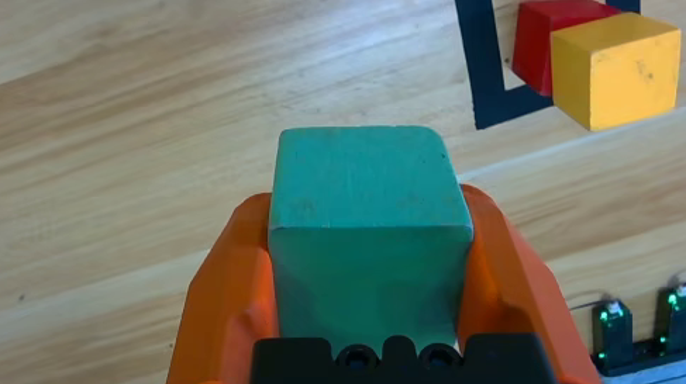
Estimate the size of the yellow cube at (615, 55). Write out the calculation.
Real size ≈ 5.3 cm
Edge pixels: (615, 16), (615, 125)
Size in pixels = 125 − 16 = 109 px
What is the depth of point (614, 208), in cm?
37.6
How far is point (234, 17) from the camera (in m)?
0.292
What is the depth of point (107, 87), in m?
0.304
